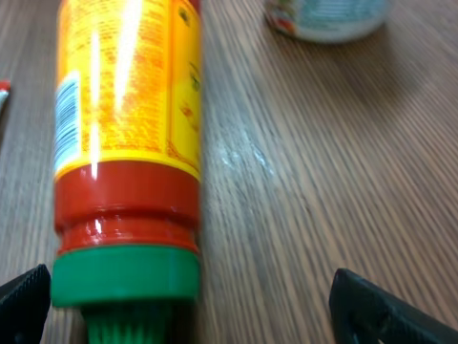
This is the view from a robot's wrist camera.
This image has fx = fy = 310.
Is the sauce bottle at (127, 154) right of the gripper or left of it?
A: right
B: left
Answer: B
What's the vertical misalignment between the gripper heading and the sauce bottle at (127, 154), seen in the wrist cam?
A: up by 4 centimetres
B: down by 4 centimetres
Answer: A
